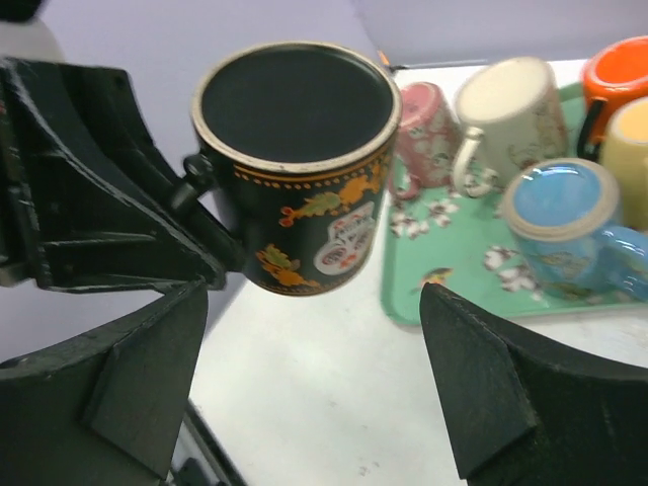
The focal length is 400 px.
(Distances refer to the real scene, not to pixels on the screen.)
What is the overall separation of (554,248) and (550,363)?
279mm

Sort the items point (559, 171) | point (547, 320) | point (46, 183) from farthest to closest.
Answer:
point (547, 320) > point (559, 171) > point (46, 183)

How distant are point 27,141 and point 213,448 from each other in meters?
0.491

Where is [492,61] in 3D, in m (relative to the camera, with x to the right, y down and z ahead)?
(0.281, -0.297, 0.649)

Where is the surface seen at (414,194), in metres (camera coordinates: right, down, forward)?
(0.130, -0.065, 0.557)

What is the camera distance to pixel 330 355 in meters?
0.508

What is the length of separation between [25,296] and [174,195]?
48.7 centimetres

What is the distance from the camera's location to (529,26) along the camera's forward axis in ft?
1.849

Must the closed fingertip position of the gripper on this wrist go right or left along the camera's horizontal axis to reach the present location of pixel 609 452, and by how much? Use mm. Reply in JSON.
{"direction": "right", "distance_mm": 45}

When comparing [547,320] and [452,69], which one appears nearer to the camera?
[547,320]

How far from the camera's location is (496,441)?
8.8cm

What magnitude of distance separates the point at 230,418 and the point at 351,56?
19.70 inches

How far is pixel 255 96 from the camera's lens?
0.650 feet

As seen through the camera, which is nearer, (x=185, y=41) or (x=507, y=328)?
(x=507, y=328)

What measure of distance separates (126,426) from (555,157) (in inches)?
19.25

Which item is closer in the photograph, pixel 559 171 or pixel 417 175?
pixel 559 171

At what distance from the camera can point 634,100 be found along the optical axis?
372mm

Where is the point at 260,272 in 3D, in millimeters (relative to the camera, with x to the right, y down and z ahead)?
(-34, 18, 225)

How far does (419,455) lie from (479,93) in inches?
15.20

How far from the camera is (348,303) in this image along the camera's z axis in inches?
21.20

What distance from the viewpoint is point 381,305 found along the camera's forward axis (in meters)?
0.486

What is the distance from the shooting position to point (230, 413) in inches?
21.76

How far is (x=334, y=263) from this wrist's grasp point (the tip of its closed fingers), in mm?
75

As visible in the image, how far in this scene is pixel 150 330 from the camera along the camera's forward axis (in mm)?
99

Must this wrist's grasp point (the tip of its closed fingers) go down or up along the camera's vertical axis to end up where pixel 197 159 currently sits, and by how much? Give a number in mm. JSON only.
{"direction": "up", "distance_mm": 56}

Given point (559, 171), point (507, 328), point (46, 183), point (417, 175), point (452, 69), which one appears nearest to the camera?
point (507, 328)

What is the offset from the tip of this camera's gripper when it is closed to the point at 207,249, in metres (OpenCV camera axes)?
(-0.052, -0.015, 0.040)
